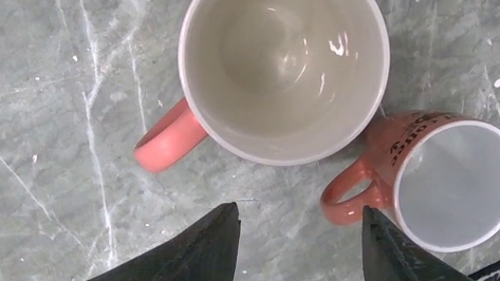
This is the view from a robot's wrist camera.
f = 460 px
To stop the larger mug at pixel [283, 37] from being pushed sideways into the smaller mug at pixel [439, 164], which side of the larger mug at pixel [283, 37] should a stopper go on, left or right, as the camera sees it? Answer: Right
If I'm facing the camera, should I look to my left or right of the smaller mug at pixel [439, 164] to find the larger mug at pixel [283, 37]? Answer: Right
